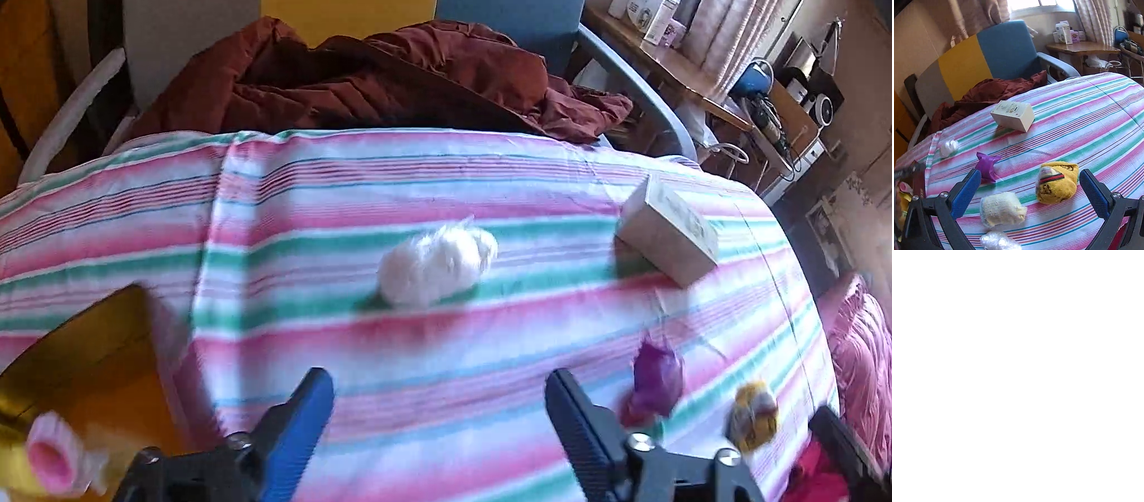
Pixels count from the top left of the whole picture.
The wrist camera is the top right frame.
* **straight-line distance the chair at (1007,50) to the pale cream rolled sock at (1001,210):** 36 inches.
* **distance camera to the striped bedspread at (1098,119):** 10 inches.
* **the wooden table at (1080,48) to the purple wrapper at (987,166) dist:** 37 inches.
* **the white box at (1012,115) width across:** 3 inches.
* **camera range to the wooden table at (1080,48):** 25 inches.
